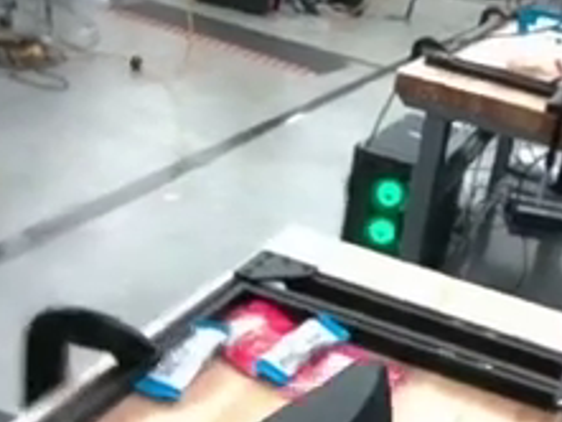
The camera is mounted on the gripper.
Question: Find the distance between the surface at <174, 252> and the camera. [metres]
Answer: 2.708 m

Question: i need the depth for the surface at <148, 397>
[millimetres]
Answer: 654 mm

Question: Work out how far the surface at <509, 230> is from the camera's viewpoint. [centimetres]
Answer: 266.7 cm

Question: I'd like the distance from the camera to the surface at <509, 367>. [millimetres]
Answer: 707 mm

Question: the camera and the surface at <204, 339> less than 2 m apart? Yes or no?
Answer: Yes

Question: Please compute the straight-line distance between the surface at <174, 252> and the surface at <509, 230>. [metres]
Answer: 1.071 m

